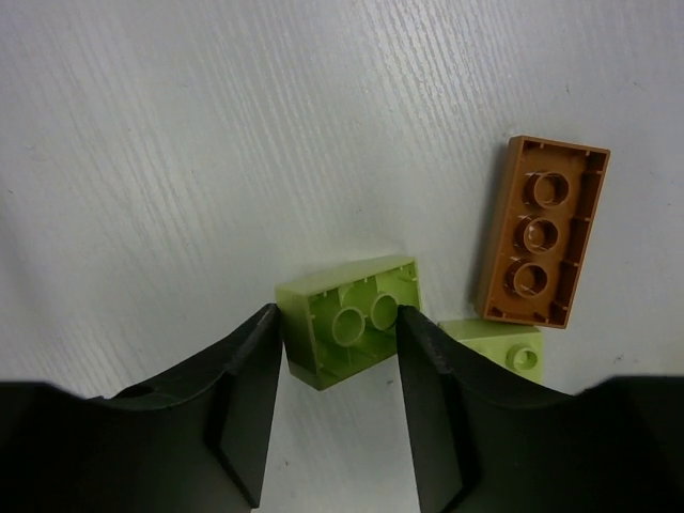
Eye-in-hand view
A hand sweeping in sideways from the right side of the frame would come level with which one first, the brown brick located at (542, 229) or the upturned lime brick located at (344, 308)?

The brown brick.

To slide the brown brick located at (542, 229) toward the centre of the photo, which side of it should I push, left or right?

Right.

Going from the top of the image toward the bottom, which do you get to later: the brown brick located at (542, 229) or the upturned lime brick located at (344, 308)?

The upturned lime brick.

